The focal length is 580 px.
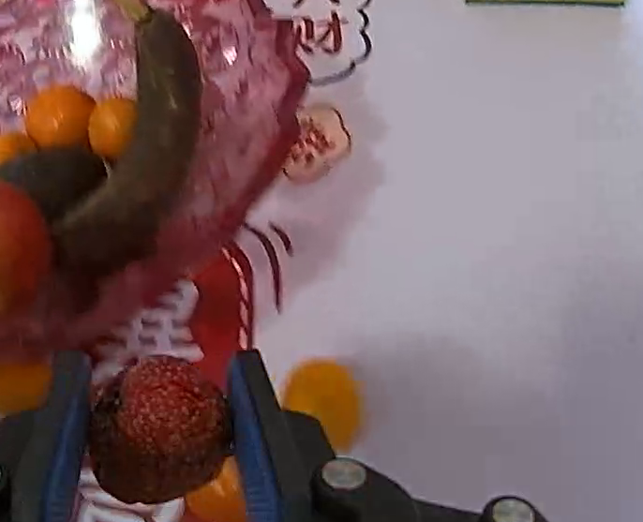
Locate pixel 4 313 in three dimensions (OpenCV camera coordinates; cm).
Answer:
(-12.6, 2.3, 20.4)

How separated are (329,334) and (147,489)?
156mm

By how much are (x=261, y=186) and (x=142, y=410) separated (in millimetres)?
127

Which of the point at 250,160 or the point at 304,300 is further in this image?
the point at 304,300

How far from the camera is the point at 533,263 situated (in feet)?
0.871

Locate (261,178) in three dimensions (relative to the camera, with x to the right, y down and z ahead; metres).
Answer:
(-0.023, -0.031, 0.216)

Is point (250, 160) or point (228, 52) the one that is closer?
point (250, 160)

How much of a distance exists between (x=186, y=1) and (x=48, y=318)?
0.680 ft

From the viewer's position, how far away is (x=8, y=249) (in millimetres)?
195

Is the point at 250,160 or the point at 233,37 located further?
the point at 233,37

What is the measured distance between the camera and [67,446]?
0.082 m

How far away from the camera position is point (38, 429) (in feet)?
0.268

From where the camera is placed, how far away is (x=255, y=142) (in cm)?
24.9

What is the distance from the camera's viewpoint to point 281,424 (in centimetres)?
9.4

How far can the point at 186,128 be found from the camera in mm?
278

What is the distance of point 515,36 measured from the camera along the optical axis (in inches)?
13.99

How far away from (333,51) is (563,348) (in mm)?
234
